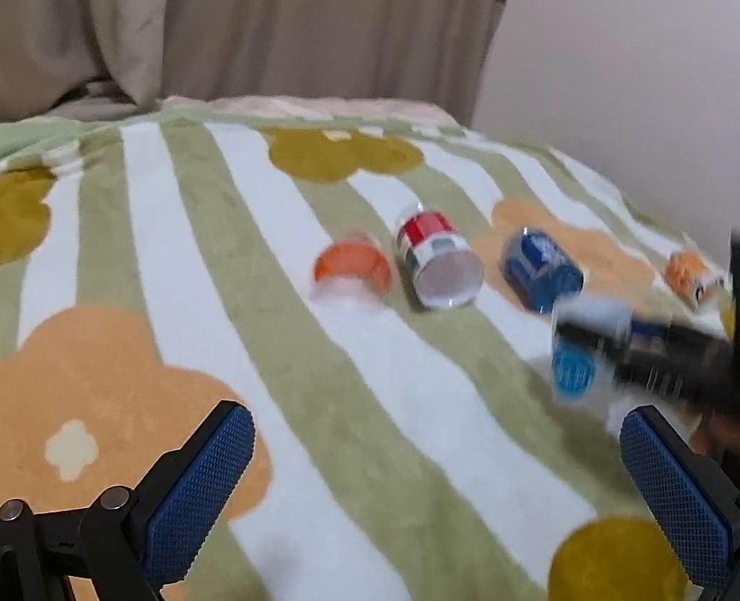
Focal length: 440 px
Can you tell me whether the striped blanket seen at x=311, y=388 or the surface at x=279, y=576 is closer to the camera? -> The surface at x=279, y=576 is the nearer one.
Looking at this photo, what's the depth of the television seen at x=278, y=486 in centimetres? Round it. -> I can't spot any television.
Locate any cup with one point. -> x=577, y=371
